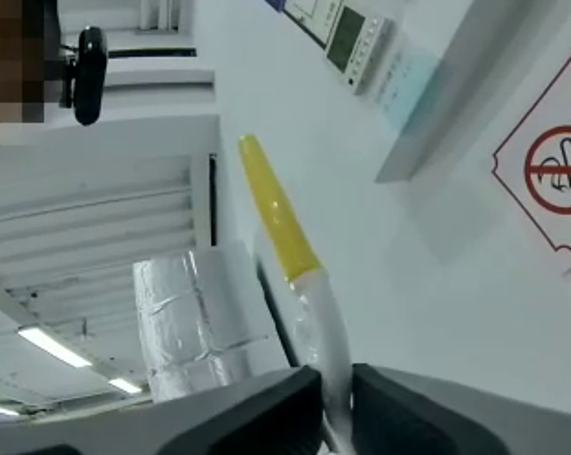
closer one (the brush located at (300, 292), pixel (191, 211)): The brush located at (300, 292).
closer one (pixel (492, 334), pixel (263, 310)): Pixel (492, 334).
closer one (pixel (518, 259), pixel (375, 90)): Pixel (518, 259).
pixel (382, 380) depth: 6.5 cm.
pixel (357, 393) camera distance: 7.1 cm.
